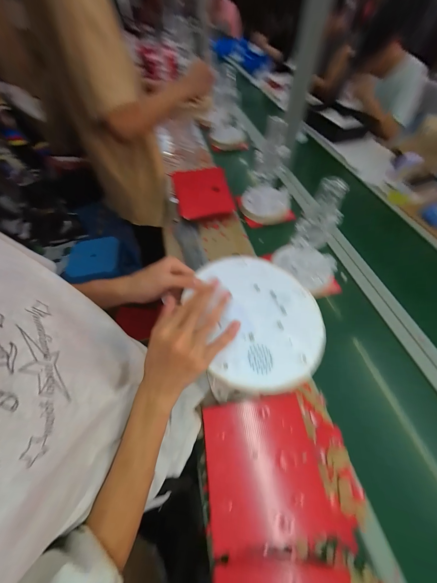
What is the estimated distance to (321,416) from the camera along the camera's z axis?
1.688ft

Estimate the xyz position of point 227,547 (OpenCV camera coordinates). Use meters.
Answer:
(0.017, 0.450, 0.363)

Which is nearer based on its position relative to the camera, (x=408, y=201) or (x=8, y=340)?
(x=8, y=340)

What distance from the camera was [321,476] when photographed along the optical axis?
0.451m

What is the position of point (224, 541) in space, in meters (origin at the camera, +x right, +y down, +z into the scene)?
(0.010, 0.443, 0.367)

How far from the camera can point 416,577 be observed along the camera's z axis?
50.0 centimetres

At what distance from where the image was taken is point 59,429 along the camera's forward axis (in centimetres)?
17.2

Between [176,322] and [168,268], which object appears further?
[168,268]

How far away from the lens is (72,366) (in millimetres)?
199

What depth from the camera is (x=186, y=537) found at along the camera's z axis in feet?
2.016

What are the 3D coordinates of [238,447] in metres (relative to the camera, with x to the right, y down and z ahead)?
(0.043, 0.338, 0.446)

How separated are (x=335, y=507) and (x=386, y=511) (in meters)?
0.376

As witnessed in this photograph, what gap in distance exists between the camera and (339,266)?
72.7 centimetres

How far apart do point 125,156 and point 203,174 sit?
0.308 metres

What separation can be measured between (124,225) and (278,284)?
6.051 feet

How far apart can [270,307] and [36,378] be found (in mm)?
279

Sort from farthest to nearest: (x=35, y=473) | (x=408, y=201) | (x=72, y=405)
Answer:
(x=408, y=201) > (x=72, y=405) > (x=35, y=473)

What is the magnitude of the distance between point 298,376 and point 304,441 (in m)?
0.338

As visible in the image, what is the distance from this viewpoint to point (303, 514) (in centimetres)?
40.0

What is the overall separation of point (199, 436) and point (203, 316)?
42.6cm

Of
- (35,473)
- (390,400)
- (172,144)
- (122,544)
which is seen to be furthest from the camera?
(172,144)

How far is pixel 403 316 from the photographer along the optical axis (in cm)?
67.3
